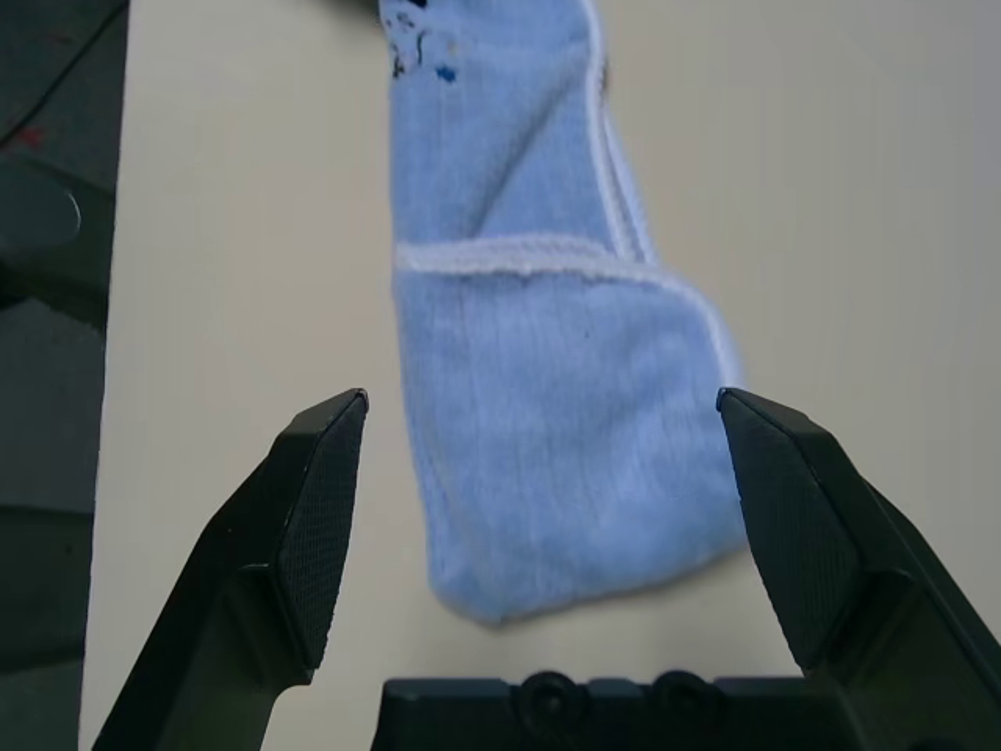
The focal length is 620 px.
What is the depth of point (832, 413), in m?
0.266
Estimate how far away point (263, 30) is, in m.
0.324
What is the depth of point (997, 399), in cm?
26.7
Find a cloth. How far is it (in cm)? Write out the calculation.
Location: (568, 366)
Edges: (400, 316), (679, 278)
Apparent size = √((679 − 400)² + (316 − 278)²) = 282 px
True size ≈ 11.6 cm
Depth = focal length × true size / apparent size = 620 × 11.6 / 282 = 25.5 cm
